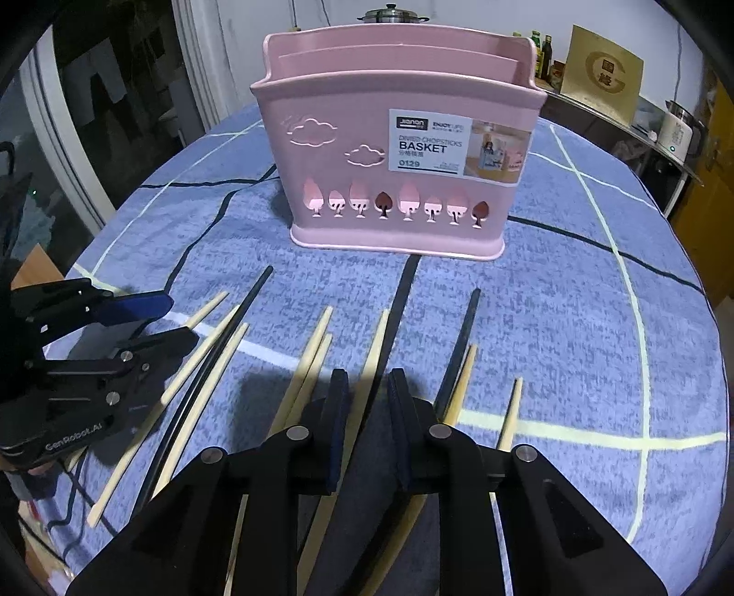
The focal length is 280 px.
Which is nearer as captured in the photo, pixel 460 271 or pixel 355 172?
pixel 355 172

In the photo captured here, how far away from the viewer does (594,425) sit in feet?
0.326

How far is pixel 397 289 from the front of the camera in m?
0.154

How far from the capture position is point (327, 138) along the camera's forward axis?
0.121 m

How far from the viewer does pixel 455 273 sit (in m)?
0.159

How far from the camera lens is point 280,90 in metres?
0.098

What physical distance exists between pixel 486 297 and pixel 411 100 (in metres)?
0.110

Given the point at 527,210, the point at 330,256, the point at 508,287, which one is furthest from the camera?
the point at 527,210

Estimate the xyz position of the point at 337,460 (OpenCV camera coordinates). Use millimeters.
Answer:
(-8, 44, 73)

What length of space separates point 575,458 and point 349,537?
11.0 centimetres

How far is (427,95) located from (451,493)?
14.2 cm

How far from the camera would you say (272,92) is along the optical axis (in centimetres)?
10.0

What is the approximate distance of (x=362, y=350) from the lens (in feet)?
0.448

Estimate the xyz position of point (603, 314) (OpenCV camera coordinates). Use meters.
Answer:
(0.153, 0.004, 0.133)

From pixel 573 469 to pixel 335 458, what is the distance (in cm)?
11.4

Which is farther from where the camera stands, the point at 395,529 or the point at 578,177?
the point at 578,177

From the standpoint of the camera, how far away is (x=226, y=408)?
12.3cm

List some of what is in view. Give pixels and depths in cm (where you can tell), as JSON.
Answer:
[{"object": "pink divided chopstick basket", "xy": [330, 101], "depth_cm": 10.3}, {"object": "white kettle", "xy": [677, 133]}, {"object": "blue checked tablecloth", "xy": [574, 298], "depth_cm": 14.2}]
